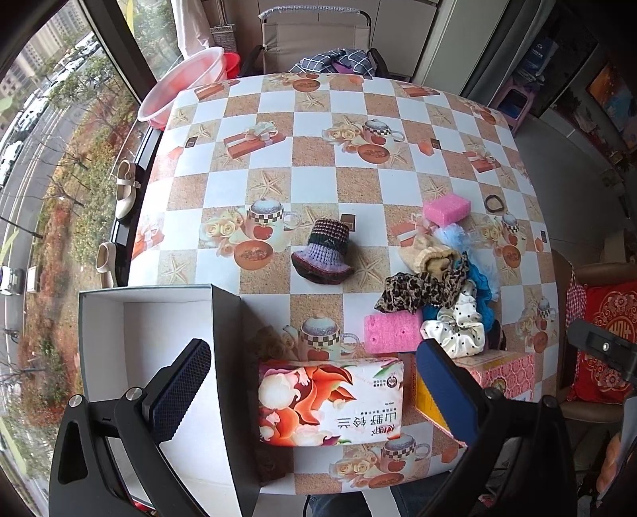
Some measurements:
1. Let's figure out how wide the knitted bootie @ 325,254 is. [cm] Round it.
7cm
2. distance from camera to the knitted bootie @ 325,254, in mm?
285mm
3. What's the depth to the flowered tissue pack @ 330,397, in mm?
220mm
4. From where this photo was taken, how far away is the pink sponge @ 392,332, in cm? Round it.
27cm
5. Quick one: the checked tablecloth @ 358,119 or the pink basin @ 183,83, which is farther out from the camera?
The pink basin
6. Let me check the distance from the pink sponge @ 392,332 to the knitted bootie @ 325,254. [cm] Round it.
12cm
